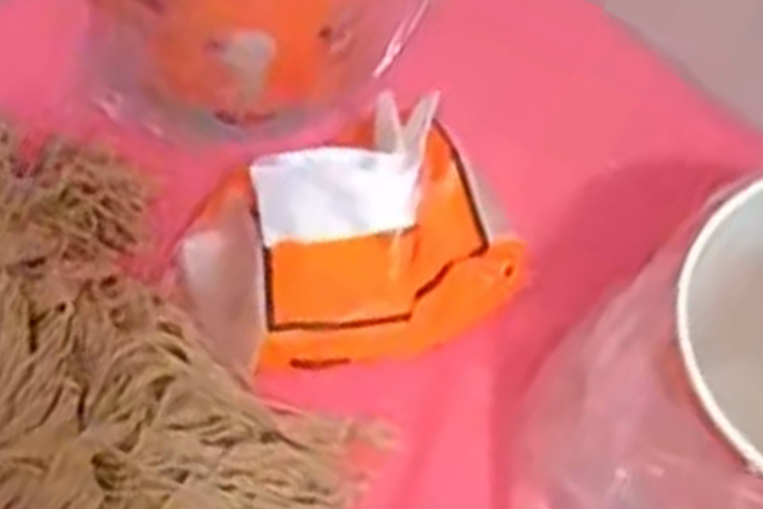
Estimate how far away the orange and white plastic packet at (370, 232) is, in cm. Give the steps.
Edge pixels: (203, 333), (485, 185)
Real size ≈ 14.6 cm
Size in pixels = √((485 - 203)² + (333 - 185)²) = 318 px
Focal length ≈ 1320 px
Depth = focal length × real size / size in pixels = 1320 × 14.6 / 318 = 60.6 cm
